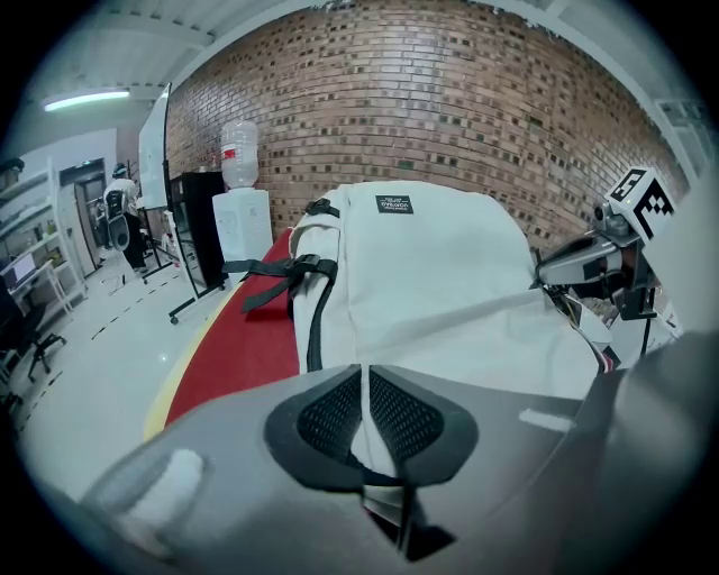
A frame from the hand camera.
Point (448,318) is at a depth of 139 mm.
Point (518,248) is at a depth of 165 mm.
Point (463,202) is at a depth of 205 mm.
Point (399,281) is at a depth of 153 mm.
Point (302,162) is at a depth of 962 mm.
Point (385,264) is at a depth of 161 mm.
